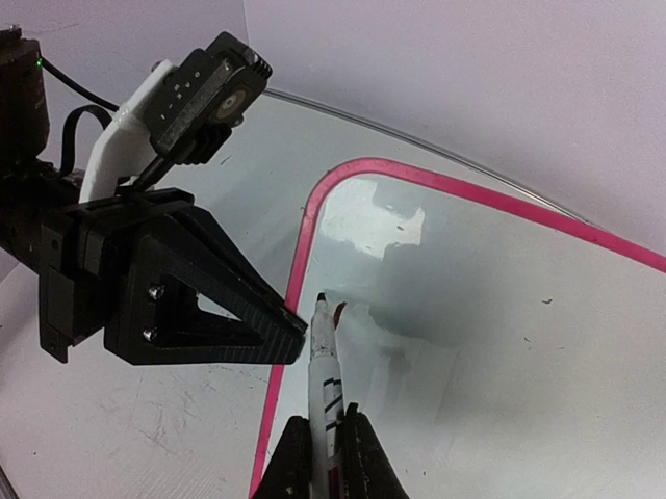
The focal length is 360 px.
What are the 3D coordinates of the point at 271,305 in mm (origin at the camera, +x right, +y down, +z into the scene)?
(-22, 22, 144)

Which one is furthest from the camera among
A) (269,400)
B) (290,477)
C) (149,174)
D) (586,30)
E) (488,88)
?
(488,88)

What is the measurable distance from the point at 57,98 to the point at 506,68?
657mm

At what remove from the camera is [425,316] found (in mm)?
132

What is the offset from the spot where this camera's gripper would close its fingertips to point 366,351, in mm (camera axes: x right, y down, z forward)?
(15, -10, 50)

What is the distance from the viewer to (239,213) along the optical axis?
0.458 metres

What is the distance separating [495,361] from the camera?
12.7 cm

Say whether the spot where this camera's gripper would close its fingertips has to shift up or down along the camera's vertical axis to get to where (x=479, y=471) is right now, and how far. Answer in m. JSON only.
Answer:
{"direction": "down", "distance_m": 0.057}

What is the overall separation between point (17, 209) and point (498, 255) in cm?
21.6

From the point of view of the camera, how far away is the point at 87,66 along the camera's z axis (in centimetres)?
42.4

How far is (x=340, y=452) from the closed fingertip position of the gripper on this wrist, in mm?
16

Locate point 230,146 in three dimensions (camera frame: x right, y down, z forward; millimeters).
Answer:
(-153, -169, 549)

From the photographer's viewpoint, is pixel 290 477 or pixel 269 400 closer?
pixel 290 477

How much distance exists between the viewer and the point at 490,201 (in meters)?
0.114

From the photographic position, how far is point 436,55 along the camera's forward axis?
0.468 m

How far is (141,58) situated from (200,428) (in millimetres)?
578

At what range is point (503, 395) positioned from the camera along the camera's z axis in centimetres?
12.9

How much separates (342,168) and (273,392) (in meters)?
0.110

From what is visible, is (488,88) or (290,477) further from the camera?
(488,88)

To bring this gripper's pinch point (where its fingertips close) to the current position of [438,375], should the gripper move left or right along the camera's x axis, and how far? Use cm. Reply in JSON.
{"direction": "right", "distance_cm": 4.4}

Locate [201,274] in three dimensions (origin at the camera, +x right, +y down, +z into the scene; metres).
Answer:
(-0.047, 0.009, 0.132)

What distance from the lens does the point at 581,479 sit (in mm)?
128

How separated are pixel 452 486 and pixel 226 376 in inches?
9.56

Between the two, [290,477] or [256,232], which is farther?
[256,232]

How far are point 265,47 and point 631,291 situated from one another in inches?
29.99

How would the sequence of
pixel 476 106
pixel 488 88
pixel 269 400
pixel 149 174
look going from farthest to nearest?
pixel 476 106 > pixel 488 88 > pixel 269 400 > pixel 149 174

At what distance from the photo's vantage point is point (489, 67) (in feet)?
1.401
